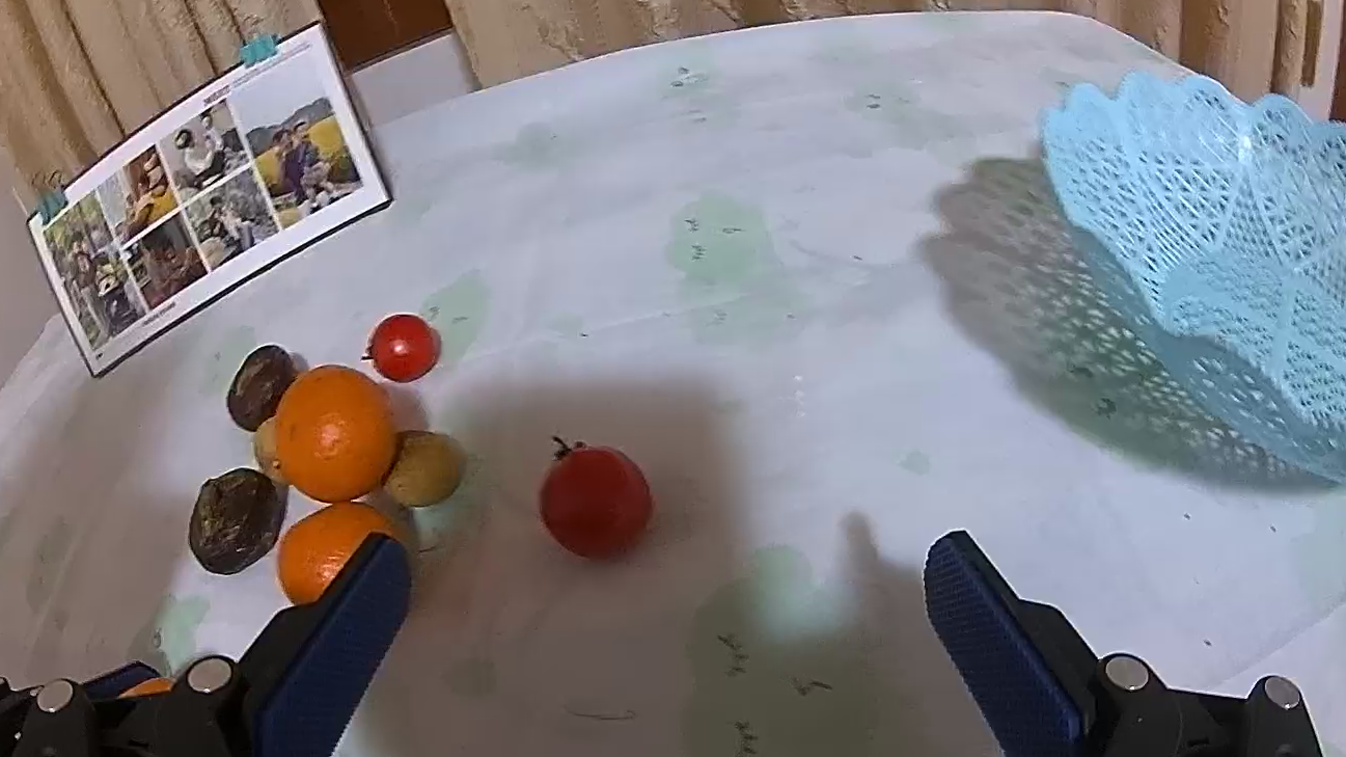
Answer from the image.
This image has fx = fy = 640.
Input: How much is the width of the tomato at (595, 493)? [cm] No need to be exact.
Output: 3 centimetres
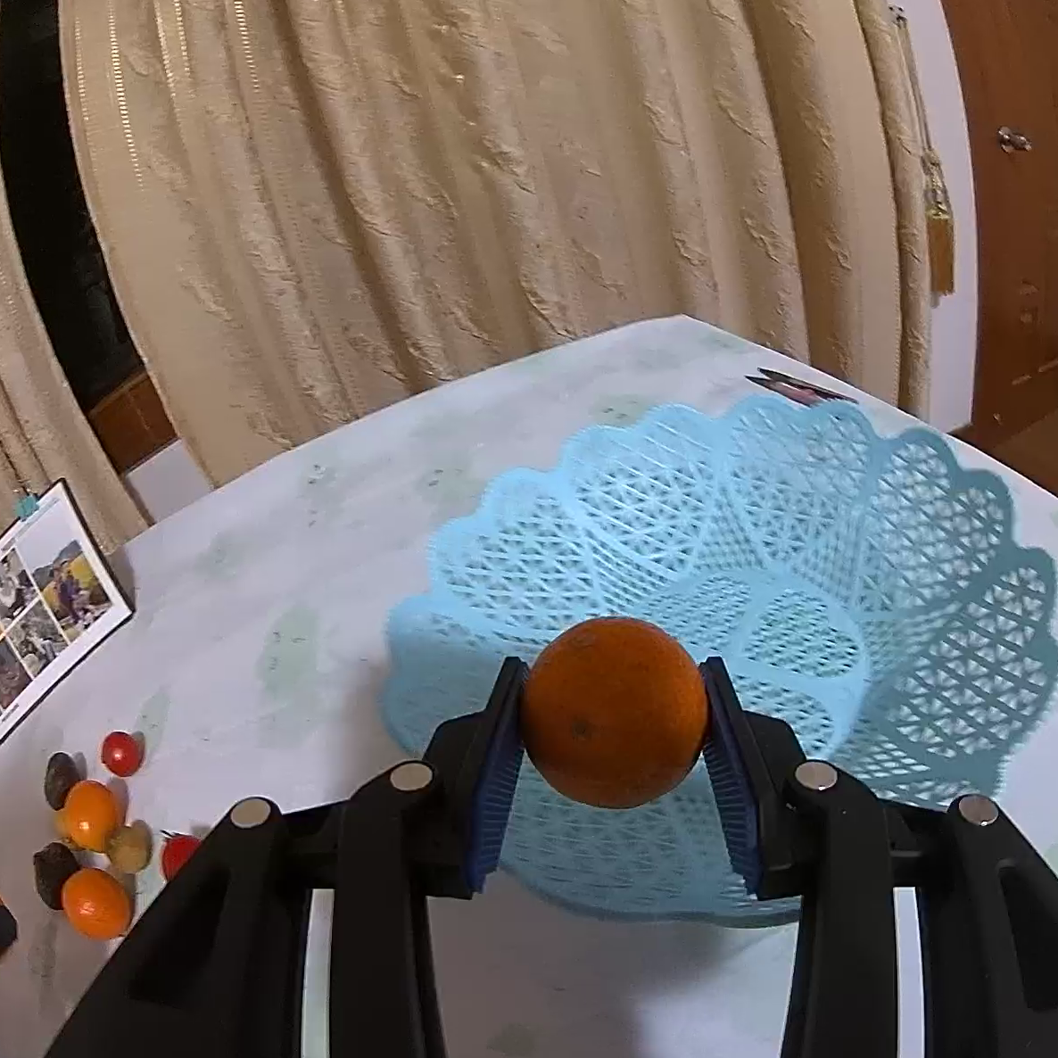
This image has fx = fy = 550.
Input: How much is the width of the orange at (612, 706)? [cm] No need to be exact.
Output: 4 centimetres
